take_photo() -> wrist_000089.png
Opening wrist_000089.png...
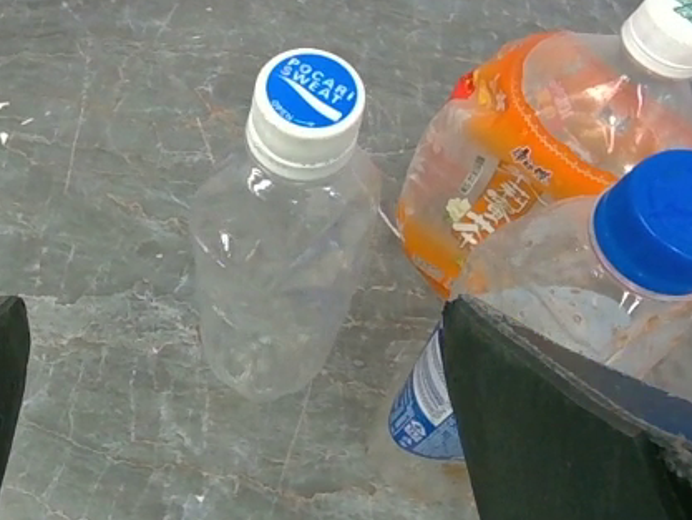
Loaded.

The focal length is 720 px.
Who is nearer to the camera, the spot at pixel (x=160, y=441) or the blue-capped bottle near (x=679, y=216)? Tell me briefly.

Going with the blue-capped bottle near (x=679, y=216).

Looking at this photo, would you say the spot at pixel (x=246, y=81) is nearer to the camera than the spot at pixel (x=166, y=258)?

No

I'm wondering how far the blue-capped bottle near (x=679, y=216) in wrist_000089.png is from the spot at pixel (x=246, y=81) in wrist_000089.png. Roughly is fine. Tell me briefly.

Straight line: 0.33 metres.

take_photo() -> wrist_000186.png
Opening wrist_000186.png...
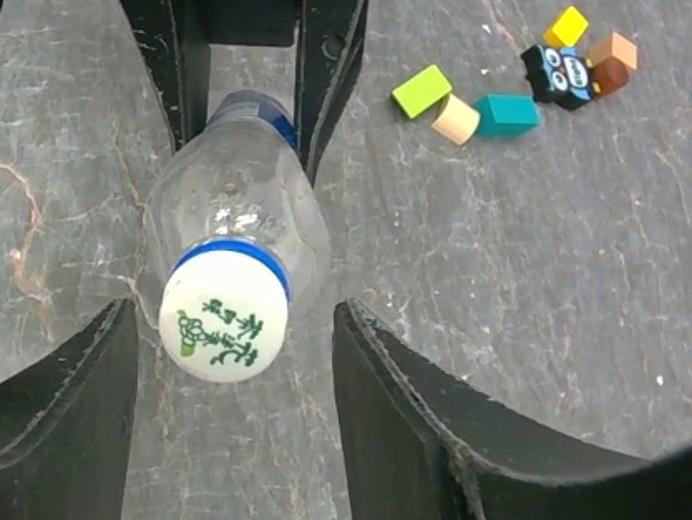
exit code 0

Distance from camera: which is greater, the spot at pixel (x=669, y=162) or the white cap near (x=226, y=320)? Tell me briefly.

That's the spot at pixel (x=669, y=162).

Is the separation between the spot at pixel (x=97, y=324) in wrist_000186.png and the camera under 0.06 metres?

No

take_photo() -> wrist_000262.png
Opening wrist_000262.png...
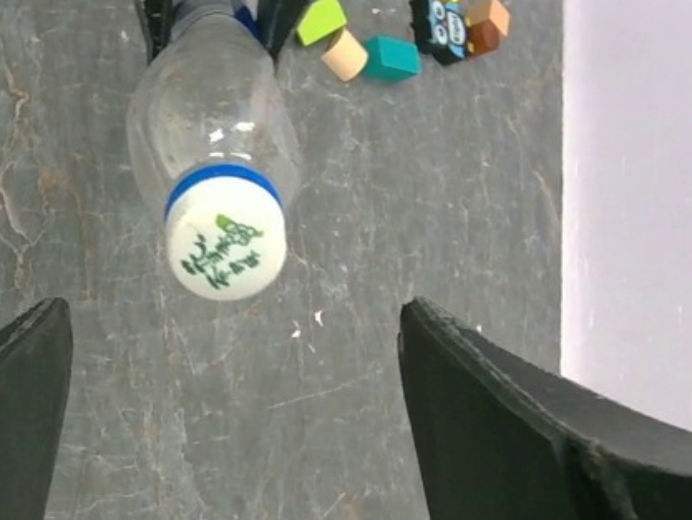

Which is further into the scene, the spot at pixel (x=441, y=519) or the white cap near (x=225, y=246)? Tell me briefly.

The white cap near (x=225, y=246), it's more distant.

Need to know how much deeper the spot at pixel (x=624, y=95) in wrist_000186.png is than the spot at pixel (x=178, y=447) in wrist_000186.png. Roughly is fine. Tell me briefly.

I'd say 0.33 metres.

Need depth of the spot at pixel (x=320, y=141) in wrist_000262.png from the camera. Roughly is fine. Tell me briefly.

0.53 metres from the camera.

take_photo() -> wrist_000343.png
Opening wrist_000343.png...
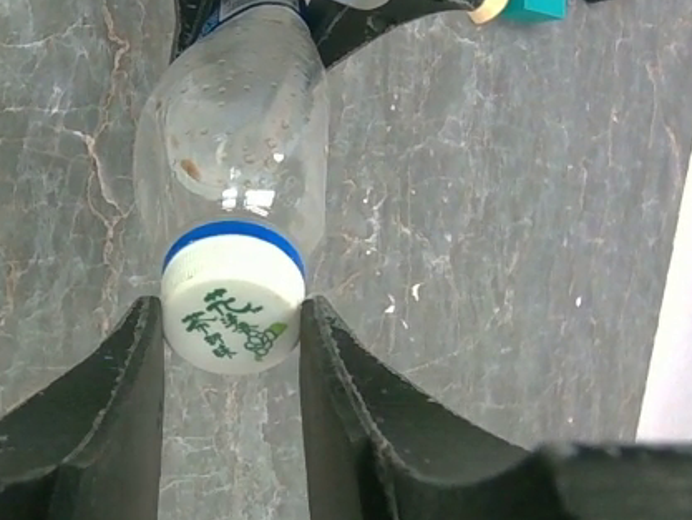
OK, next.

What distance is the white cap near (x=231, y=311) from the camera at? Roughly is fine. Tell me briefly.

It's roughly 0.14 metres from the lens.

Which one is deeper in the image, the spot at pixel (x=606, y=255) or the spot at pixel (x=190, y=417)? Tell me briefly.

The spot at pixel (x=606, y=255) is the more distant one.

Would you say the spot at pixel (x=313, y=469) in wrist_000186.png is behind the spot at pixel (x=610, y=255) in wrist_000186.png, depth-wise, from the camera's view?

No

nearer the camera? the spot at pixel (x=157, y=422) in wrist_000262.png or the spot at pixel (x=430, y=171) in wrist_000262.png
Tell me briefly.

The closer one is the spot at pixel (x=157, y=422) in wrist_000262.png.

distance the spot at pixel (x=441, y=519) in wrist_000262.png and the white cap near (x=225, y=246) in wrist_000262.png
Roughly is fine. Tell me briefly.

About 0.08 metres, straight-line.

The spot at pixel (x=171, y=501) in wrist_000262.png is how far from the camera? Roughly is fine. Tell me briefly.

The spot at pixel (x=171, y=501) in wrist_000262.png sits about 0.40 metres away.

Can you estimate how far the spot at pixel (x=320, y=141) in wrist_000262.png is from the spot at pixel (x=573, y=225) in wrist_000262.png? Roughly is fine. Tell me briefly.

I get 0.39 metres.

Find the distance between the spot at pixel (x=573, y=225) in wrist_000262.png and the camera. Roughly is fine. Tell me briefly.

The depth is 0.81 metres.

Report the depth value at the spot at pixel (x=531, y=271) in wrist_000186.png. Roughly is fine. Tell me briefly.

0.58 metres or so.

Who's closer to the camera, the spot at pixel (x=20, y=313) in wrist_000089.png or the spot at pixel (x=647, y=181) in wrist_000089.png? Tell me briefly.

Closer: the spot at pixel (x=20, y=313) in wrist_000089.png

